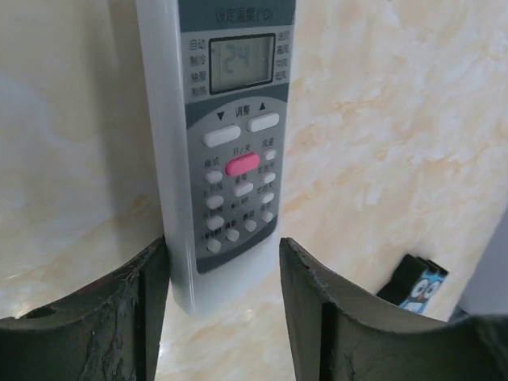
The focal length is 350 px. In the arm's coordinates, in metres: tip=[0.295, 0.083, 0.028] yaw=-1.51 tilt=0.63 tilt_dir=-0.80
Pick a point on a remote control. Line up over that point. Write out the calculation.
Remote control: pixel (215, 42)
Going straight down, the gripper lands at: (224, 243)
Offset right in the picture ≈ -0.010 m
Offset up in the picture ≈ 0.080 m
Picture right, in the arm's axes = (cos(yaw), sin(yaw)) = (cos(-1.51), sin(-1.51)) = (0.061, -0.998)
Picture up, in the arm's axes = (-sin(yaw), cos(yaw)) = (0.998, 0.061)
Move = offset right × picture right + offset up × picture up = -0.010 × (0.061, -0.998) + 0.080 × (0.998, 0.061) = (0.079, 0.015) m
New position = tip + move = (0.295, 0.083) + (0.079, 0.015) = (0.374, 0.098) m
Distance to move = √(0.079² + 0.015²) = 0.080 m
Lined up to begin with (within 0.02 m)? 0.080 ≥ 0.02, so no
